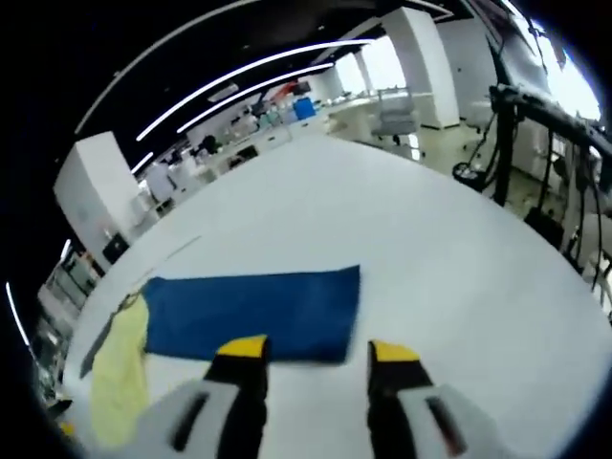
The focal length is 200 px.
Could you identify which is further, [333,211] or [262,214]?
[262,214]

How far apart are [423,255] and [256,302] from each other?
0.161 metres

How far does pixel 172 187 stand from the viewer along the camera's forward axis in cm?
188.8

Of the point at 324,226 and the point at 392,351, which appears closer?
the point at 392,351

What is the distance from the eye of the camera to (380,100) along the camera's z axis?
6.417 feet

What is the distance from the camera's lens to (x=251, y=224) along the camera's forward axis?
309 millimetres

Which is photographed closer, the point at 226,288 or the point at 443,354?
the point at 443,354

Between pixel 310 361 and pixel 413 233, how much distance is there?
14.5 centimetres

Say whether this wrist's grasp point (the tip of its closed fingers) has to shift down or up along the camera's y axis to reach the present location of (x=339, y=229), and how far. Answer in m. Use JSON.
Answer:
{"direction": "up", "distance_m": 0.073}

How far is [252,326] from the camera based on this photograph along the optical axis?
16.7 centimetres

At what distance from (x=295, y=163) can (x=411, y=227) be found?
0.364 m

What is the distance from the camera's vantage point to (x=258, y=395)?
0.223 feet

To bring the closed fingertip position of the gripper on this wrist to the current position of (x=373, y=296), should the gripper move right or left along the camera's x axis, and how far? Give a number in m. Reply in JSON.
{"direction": "right", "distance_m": 0.034}

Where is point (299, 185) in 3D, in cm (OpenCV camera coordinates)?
(-2.8, -10.9, 34.8)

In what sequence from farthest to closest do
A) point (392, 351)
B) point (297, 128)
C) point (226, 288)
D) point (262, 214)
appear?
point (297, 128), point (262, 214), point (226, 288), point (392, 351)

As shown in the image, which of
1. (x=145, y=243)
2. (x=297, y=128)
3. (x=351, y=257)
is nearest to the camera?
(x=351, y=257)

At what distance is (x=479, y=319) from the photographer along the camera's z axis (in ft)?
0.323

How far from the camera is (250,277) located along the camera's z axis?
21.7 centimetres

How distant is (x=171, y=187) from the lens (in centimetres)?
188.0

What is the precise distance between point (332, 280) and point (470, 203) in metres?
0.179

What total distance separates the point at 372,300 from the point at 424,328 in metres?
0.046

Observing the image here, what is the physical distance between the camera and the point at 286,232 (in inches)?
9.98

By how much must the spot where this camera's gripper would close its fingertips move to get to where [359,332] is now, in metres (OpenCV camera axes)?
(0.020, 0.006, 0.004)

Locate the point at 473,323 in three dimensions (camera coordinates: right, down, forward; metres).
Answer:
(0.109, 0.054, 0.099)

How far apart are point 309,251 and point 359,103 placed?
2626 mm

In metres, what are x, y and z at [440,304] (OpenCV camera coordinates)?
(0.090, 0.043, 0.121)

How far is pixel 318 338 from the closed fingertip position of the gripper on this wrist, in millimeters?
20
